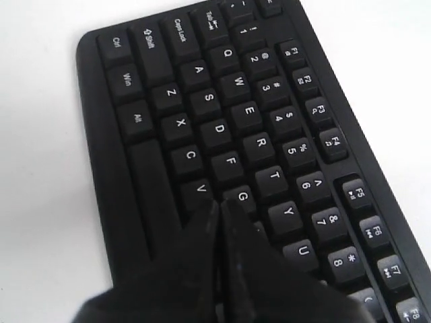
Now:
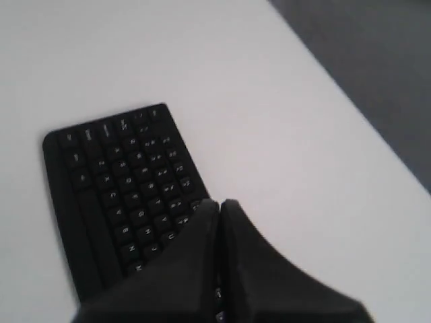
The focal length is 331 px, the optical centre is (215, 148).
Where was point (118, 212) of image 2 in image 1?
[201, 188]
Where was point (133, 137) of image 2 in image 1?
[228, 45]
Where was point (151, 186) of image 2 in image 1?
[262, 142]
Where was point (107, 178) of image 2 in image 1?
[181, 122]
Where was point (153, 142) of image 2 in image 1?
[266, 55]
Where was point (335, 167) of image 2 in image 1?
out of view
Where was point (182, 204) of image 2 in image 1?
[322, 182]
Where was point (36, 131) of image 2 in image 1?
[67, 33]
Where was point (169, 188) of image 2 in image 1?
[297, 150]
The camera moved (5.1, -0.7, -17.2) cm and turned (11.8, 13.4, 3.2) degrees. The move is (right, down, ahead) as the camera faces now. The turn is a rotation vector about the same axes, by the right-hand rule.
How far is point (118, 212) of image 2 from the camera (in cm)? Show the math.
In image 1: (201, 188)
Lens distortion: small
Corrected for the turn = (201, 188) rotated by (-11.8, -13.4, -3.2) degrees = (123, 266)
Disparity in y = 266 - 212 = 54 px
Pixels from centre = 266 - 148 = 118 px
Depth = (focal length * move down - pixels from centre * move ahead) / disparity = (331 * (-0.7) - 118 * (-17.2)) / 54 = (-231.7 - (-2029.6)) / 54 = 1797.9 / 54 = 33.3 cm
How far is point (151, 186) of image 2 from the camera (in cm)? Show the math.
In image 1: (262, 142)
Lens distortion: small
Corrected for the turn = (262, 142) rotated by (-11.8, -13.4, -3.2) degrees = (186, 211)
Disparity in x = 186 - 151 = 35 px
Pixels from centre = 186 - 215 = -29 px
Depth = (focal length * move right - pixels from centre * move ahead) / disparity = (331 * 5.1 - (-29) * (-17.2)) / 35 = (1688.1 - 498.8) / 35 = 1189.3 / 35 = 34.0 cm
